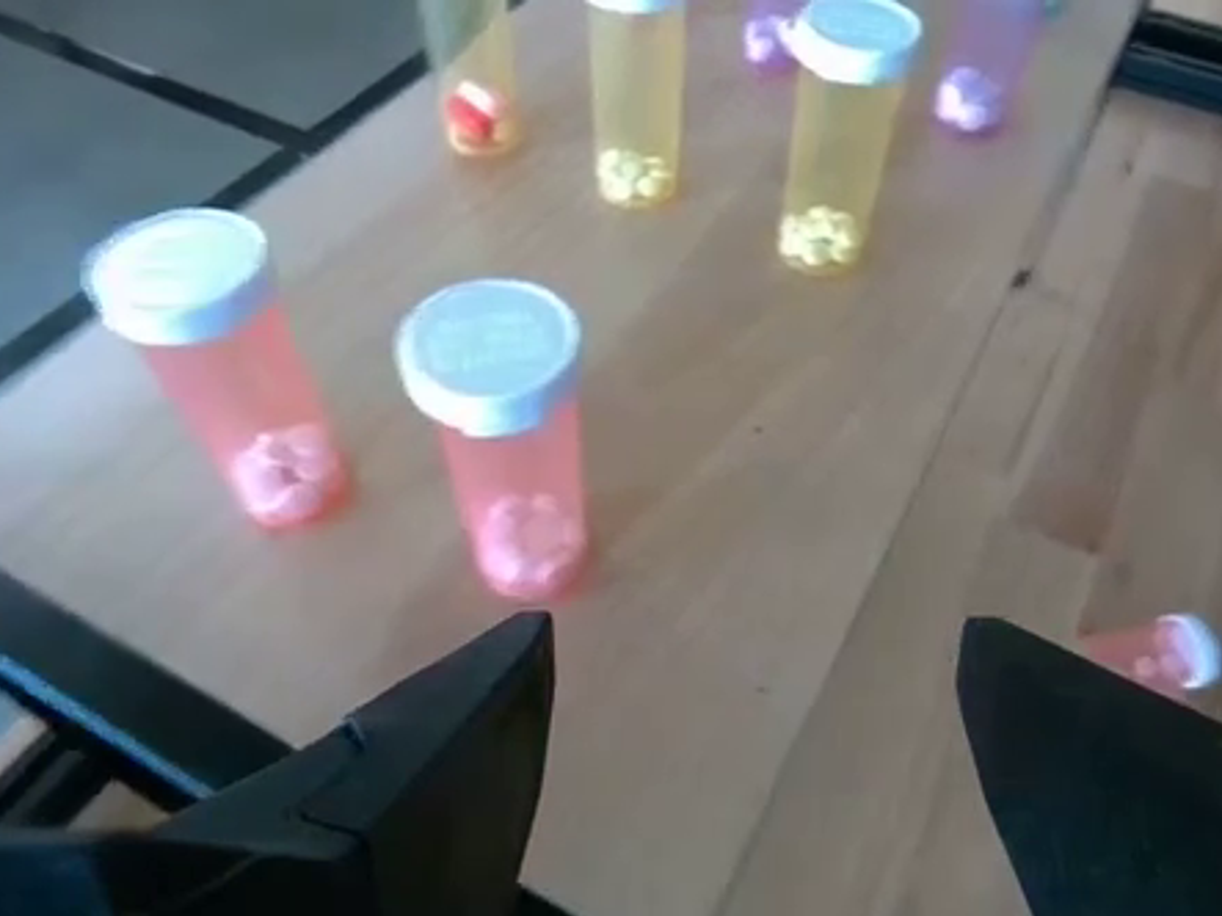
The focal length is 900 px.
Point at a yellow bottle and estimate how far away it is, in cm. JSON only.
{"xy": [622, 169], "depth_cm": 24.9}
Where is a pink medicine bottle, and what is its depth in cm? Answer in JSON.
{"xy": [486, 346], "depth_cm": 13.2}
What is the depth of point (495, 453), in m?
0.139
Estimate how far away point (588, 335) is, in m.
0.223
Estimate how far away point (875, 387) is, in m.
0.215
